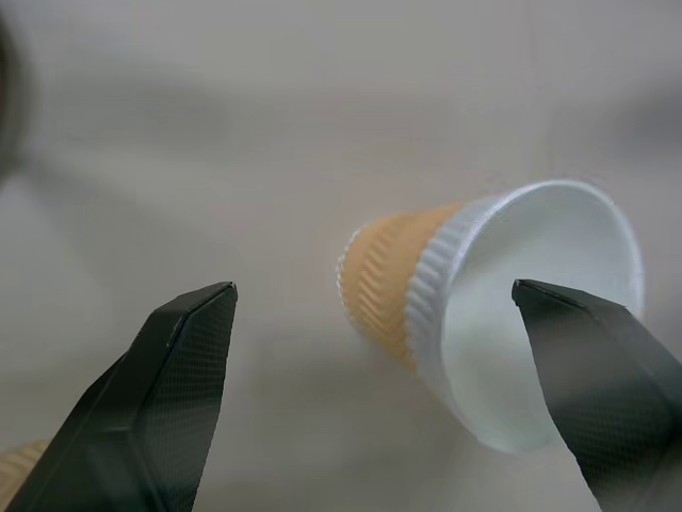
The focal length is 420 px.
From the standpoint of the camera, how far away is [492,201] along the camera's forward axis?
0.381 feet

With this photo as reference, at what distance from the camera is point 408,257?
13.1 cm

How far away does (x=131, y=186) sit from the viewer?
0.475ft

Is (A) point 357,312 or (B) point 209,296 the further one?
(A) point 357,312

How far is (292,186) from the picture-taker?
0.553 feet

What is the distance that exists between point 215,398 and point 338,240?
0.339 ft

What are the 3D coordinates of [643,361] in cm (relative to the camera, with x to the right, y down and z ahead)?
(4.8, 1.7, 6.5)

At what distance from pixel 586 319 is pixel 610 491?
2.8 cm

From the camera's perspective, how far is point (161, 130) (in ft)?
0.483

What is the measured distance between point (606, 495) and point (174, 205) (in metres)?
0.144

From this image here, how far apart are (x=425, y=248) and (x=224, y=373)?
0.216 ft

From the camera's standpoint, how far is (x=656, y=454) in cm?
6.2

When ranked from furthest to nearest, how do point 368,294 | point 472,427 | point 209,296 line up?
point 368,294
point 472,427
point 209,296

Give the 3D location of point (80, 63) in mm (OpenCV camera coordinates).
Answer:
(-83, -62, 135)

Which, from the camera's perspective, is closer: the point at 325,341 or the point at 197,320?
the point at 197,320

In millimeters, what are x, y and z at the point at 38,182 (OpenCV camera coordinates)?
(-95, -23, 134)

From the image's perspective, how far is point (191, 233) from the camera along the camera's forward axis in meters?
0.153

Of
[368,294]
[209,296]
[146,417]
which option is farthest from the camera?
[368,294]

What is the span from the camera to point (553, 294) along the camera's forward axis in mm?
88

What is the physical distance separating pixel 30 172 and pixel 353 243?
117 mm

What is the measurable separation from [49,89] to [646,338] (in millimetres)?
170

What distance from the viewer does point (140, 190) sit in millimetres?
146

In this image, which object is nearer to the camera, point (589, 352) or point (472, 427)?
point (589, 352)
